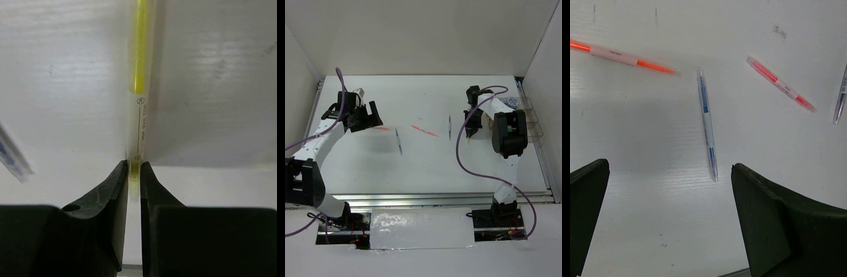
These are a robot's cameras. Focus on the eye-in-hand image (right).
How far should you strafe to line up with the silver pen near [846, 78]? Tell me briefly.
About 283 millimeters right.

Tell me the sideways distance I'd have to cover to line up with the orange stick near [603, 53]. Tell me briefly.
Roughly 72 millimeters left for the orange stick near [603, 53].

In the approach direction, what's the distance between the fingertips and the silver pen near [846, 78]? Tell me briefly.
Close to 236 millimeters.

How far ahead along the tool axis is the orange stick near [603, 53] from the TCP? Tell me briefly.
Close to 134 millimeters.

